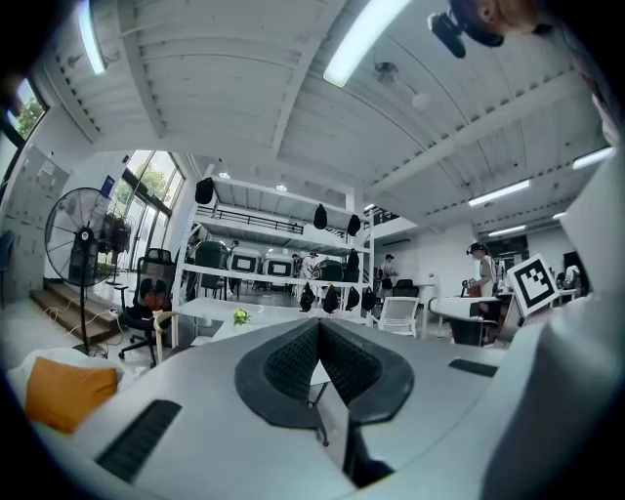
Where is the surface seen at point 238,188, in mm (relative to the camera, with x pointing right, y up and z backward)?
(-791, 608, -1358)

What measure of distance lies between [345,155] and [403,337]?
251.2 centimetres

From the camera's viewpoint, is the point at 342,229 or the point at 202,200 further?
the point at 342,229

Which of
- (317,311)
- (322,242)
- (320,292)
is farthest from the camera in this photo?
(320,292)

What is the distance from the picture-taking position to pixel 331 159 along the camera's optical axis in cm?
215.7

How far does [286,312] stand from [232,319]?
1.960 ft

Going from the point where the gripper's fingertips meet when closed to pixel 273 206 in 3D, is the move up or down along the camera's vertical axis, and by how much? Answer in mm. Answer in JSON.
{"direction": "up", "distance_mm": 567}

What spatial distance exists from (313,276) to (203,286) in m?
1.87

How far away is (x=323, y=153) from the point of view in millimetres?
2051

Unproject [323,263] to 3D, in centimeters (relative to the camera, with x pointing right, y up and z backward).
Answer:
(9.2, -17.4, -166.0)

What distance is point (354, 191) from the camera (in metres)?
2.43

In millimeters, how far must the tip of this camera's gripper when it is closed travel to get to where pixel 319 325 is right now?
10

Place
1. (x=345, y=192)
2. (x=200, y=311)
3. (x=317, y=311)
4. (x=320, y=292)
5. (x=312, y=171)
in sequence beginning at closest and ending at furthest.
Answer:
(x=200, y=311) < (x=317, y=311) < (x=312, y=171) < (x=345, y=192) < (x=320, y=292)

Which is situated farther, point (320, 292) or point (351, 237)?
point (320, 292)

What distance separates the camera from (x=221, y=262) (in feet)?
4.10

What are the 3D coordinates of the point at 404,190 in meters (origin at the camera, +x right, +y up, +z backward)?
(1.840, 1.180, -2.663)

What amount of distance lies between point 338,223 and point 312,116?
144.5 cm

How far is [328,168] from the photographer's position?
91.07 inches

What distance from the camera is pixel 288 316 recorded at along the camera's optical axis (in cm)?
138.3

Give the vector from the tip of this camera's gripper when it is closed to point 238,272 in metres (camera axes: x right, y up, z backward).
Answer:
(-0.650, -0.156, -1.030)

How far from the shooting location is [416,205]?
3.10 m

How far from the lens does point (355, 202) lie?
7.846ft

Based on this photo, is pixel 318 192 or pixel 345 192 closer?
pixel 345 192

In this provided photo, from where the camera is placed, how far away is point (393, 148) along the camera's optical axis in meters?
1.76

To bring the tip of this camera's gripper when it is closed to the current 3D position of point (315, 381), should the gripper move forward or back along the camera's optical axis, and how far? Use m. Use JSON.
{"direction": "forward", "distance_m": 0.450}

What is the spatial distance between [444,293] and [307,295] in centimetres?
448.0

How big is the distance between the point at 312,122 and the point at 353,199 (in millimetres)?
1346
